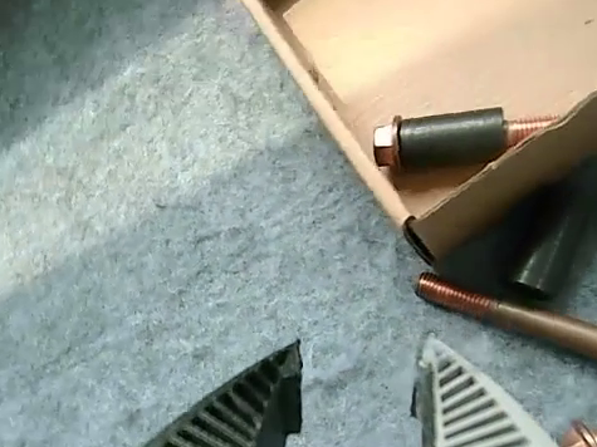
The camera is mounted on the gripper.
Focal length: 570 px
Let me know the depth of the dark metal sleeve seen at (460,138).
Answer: About 18.8 centimetres.
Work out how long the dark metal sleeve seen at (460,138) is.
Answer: About 3.5 centimetres.
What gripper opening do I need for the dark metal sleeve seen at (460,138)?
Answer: About 1.6 centimetres.
